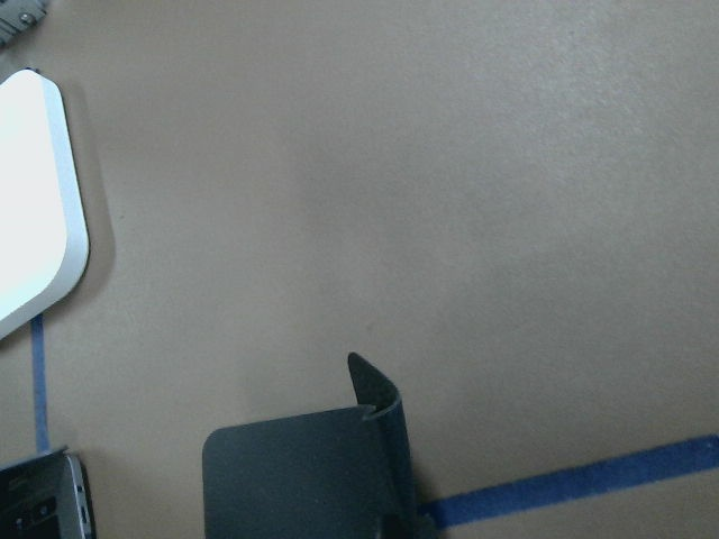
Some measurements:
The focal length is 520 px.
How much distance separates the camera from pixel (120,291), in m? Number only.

0.287

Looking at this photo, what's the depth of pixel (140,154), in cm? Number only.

30.6

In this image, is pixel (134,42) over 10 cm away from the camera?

Yep.

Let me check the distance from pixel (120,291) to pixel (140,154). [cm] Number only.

8.2

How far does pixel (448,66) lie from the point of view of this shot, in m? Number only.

0.234

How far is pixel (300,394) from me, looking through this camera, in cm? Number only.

22.8

